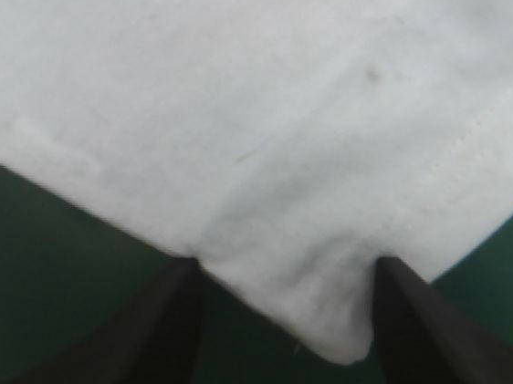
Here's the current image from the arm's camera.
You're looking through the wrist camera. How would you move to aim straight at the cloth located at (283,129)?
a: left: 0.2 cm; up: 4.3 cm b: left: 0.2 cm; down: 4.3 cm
a
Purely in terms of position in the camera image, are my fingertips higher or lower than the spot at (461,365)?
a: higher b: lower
a
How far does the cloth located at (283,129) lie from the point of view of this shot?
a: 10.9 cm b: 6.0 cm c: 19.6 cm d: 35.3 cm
a
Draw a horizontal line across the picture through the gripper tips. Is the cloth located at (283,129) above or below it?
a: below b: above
b
